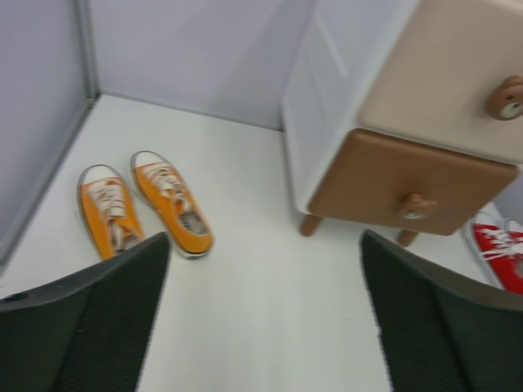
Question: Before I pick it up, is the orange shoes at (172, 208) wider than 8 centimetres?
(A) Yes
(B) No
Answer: (B) No

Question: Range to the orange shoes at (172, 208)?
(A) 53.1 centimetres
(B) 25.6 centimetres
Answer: (A) 53.1 centimetres

